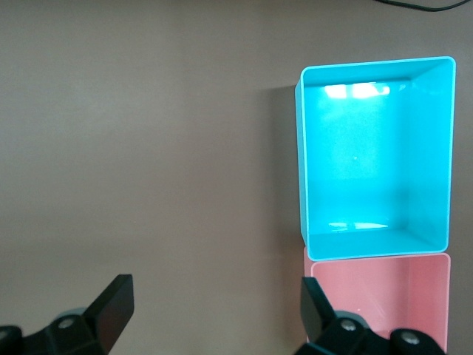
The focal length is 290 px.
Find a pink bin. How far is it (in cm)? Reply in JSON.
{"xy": [395, 291], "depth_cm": 60.2}
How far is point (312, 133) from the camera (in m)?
0.56
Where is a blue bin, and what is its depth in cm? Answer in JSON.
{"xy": [375, 121], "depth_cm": 55.3}
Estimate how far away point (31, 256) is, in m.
0.60
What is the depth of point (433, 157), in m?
0.50
